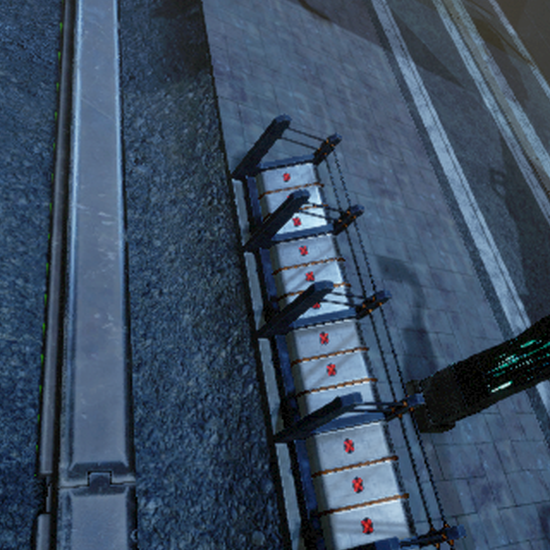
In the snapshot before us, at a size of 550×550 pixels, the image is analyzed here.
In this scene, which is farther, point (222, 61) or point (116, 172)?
point (222, 61)

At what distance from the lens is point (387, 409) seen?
565 centimetres

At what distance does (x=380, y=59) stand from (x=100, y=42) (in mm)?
6923

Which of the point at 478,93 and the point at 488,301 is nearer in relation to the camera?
the point at 488,301

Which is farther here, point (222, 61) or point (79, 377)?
point (222, 61)

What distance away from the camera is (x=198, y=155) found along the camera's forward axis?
8.17 m

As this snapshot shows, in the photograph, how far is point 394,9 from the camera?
14.9 meters

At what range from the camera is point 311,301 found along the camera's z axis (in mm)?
5841

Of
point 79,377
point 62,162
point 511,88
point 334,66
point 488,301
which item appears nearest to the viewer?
point 79,377

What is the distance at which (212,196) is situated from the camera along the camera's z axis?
7.74m

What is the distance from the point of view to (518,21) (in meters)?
21.3

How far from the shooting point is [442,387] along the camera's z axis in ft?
22.5

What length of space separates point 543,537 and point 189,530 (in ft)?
15.8

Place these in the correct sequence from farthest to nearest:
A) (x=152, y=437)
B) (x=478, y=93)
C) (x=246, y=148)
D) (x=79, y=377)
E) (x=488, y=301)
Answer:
(x=478, y=93) → (x=488, y=301) → (x=246, y=148) → (x=152, y=437) → (x=79, y=377)

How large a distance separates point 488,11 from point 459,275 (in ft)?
52.4

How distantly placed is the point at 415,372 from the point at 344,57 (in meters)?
7.21

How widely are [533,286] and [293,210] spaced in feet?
22.3

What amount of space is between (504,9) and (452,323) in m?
19.2

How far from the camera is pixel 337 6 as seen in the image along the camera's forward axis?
1283 centimetres

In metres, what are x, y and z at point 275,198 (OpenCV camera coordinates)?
(0.03, -1.05, 7.34)

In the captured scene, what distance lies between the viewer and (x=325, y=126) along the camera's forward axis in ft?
31.9

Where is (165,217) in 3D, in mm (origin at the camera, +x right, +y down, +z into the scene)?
(-1512, -829, 7731)

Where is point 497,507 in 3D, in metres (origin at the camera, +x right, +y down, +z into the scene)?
(2.91, 3.00, 7.21)
